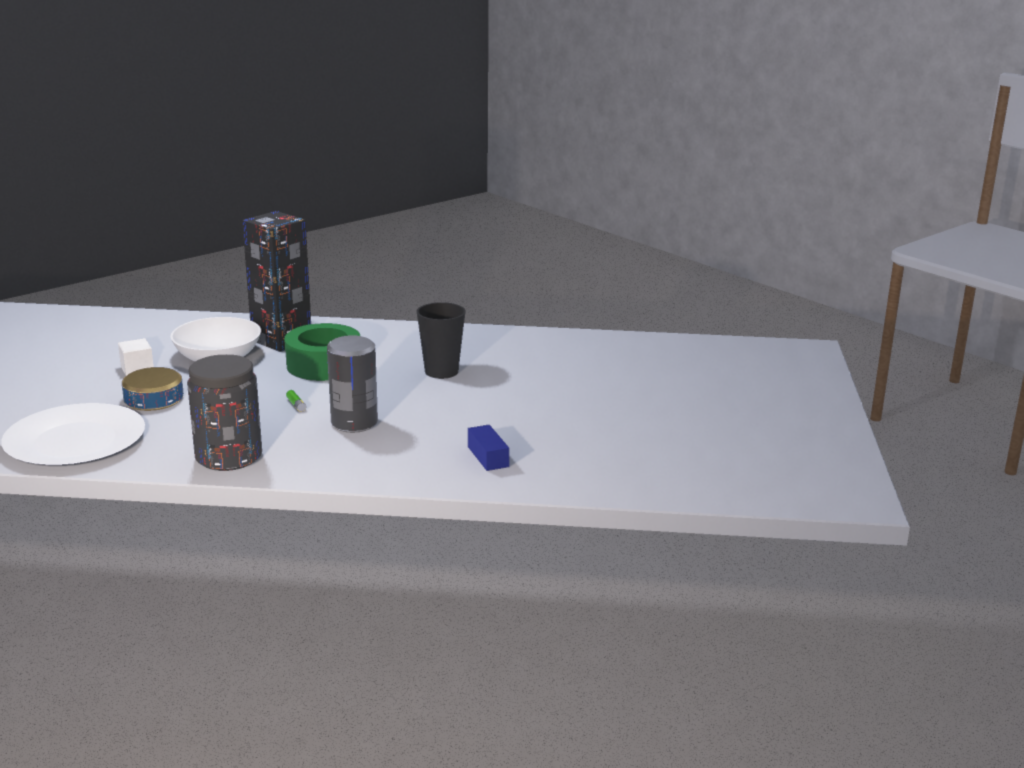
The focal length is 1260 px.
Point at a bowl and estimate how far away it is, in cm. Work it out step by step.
Position in the image: (215, 337)
Opposite edges: (172, 341), (259, 334)
Apparent size = sqrt((259 - 172)**2 + (341 - 334)**2) = 87 px
Physical size ~ 13.4 cm
Depth = focal length * physical size / apparent size = 1260 * 13.4 / 87 = 194.1 cm
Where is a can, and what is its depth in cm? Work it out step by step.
Position in the image: (352, 383)
Opposite edges: (350, 336), (354, 432)
Apparent size = sqrt((354 - 350)**2 + (432 - 336)**2) = 96 px
Physical size ~ 13.3 cm
Depth = focal length * physical size / apparent size = 1260 * 13.3 / 96 = 174.6 cm
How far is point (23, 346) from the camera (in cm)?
200.7
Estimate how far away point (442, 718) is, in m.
2.18
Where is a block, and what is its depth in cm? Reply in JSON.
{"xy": [488, 447], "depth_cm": 164.8}
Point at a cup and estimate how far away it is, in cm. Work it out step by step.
Position in the image: (441, 338)
Opposite edges: (441, 302), (441, 378)
Apparent size = 378 - 302 = 76 px
Physical size ~ 11.9 cm
Depth = focal length * physical size / apparent size = 1260 * 11.9 / 76 = 197.3 cm
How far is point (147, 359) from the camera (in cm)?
190.8
